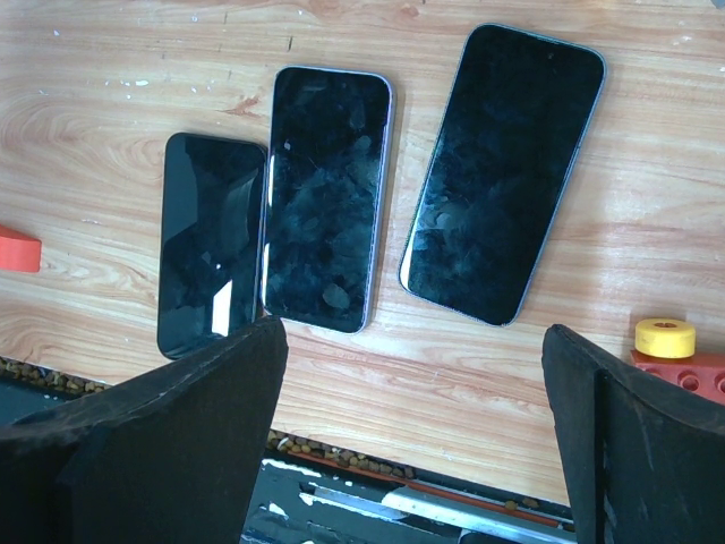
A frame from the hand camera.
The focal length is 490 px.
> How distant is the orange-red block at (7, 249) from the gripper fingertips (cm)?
34.8
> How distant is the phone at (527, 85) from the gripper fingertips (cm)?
15.1
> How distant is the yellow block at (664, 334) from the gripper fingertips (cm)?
14.1
